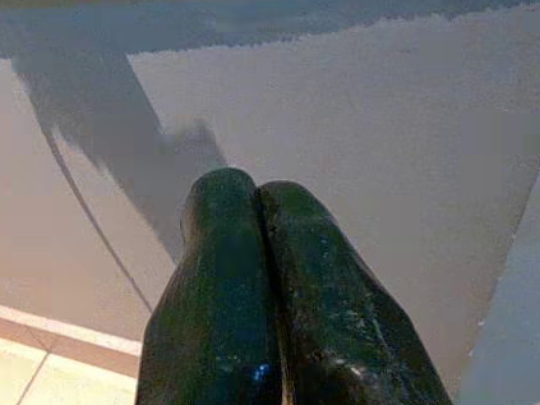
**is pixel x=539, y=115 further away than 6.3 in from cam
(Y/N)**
Y

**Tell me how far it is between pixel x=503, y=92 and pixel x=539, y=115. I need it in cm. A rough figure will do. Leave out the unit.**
2

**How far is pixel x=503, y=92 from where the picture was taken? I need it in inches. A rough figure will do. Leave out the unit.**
11

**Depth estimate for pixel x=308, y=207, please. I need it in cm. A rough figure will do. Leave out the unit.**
8

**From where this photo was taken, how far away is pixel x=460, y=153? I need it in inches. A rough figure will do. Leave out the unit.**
12

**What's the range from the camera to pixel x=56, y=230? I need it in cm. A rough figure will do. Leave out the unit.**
53

